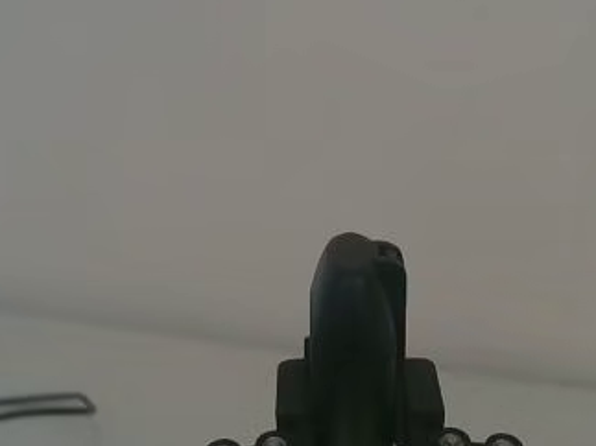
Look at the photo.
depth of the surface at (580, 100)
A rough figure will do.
approx. 0.53 m

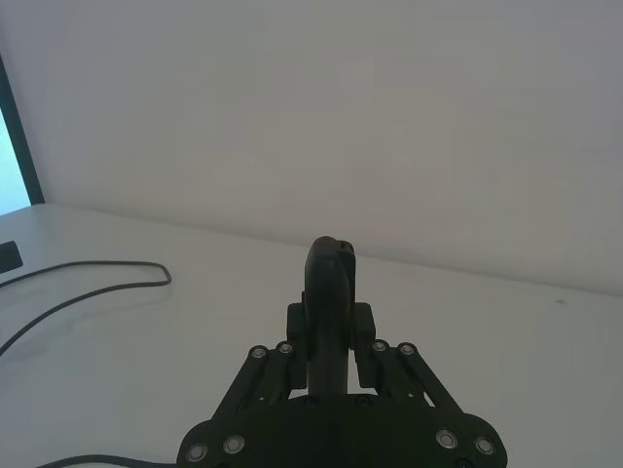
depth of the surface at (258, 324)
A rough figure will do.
approx. 0.46 m

